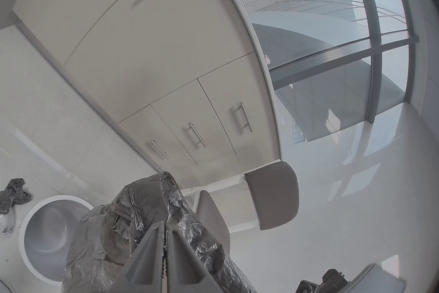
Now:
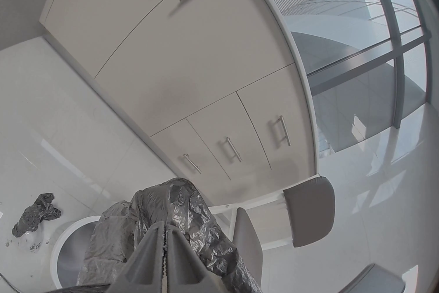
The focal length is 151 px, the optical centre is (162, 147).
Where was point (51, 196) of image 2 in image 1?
[21, 181]
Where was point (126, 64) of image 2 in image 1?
[93, 52]
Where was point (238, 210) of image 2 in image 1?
[202, 192]
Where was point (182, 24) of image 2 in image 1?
[145, 13]
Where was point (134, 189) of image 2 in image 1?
[103, 175]
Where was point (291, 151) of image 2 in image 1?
[254, 137]
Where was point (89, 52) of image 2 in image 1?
[59, 40]
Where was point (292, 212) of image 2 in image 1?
[254, 195]
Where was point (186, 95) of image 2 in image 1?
[150, 82]
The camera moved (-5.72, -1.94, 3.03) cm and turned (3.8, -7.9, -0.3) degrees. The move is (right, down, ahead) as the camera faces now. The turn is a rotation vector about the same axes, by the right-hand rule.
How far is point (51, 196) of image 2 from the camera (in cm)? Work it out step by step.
Same point in image 1: (21, 181)
Lens distortion: too large to triangulate
Estimated depth ≈ 42.7 cm
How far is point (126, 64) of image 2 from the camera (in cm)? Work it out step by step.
Same point in image 1: (93, 52)
Lens distortion: too large to triangulate
Estimated depth ≈ 51.7 cm
